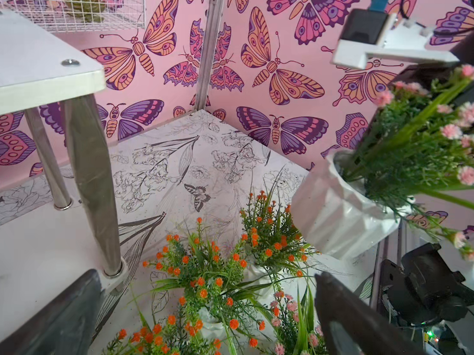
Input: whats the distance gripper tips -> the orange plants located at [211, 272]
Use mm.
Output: 176 mm
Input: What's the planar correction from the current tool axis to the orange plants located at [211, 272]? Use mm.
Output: right 3 mm; down 138 mm
